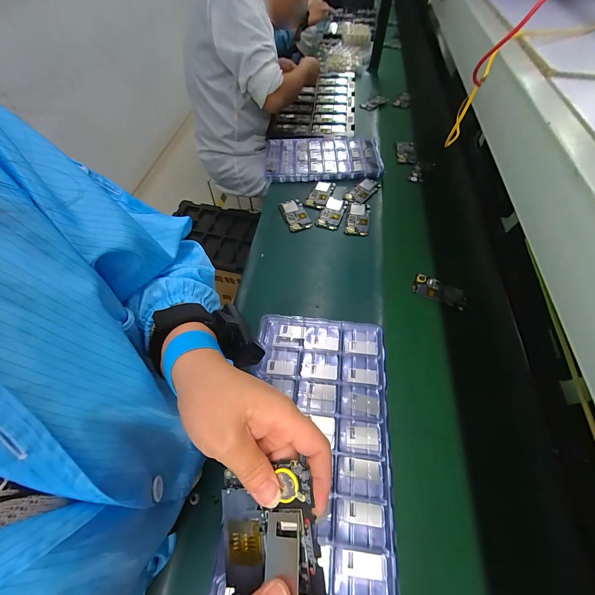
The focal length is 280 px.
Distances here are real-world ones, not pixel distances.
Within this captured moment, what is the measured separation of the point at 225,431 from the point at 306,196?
718 millimetres

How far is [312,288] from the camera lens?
0.650 meters

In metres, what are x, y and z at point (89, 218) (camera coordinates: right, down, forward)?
(-0.137, -0.052, 0.181)

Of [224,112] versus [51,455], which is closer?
[51,455]

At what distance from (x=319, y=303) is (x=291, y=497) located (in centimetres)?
47.8

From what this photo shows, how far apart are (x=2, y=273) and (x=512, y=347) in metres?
0.739

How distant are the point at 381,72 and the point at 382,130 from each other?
37.6 centimetres

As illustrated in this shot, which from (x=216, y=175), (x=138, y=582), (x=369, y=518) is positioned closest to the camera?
(x=138, y=582)

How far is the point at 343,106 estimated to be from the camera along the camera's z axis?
88.1 centimetres

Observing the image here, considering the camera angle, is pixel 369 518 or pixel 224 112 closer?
pixel 369 518

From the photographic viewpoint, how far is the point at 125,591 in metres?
0.201

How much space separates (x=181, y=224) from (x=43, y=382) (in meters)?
0.171

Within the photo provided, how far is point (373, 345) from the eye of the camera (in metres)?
0.441

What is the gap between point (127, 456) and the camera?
19.8 cm

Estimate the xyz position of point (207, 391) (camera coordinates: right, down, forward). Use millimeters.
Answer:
(-60, 62, 182)

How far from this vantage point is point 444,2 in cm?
38.8

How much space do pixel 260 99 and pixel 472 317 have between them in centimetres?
78.9

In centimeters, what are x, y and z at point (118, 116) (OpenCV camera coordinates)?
(-73.4, -74.5, 113.0)

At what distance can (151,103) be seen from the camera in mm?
1038

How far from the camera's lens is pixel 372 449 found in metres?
0.368

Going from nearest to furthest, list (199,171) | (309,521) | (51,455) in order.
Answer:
(51,455), (309,521), (199,171)

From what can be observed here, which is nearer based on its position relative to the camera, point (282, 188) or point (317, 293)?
point (317, 293)

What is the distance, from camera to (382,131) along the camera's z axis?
85.6 cm
